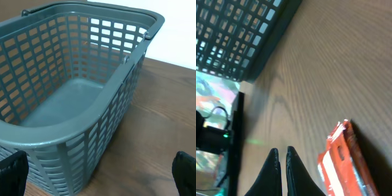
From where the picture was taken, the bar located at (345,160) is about 5 inches away.
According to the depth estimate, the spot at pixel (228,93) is 39 inches from the camera.
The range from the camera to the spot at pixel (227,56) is 18 inches.
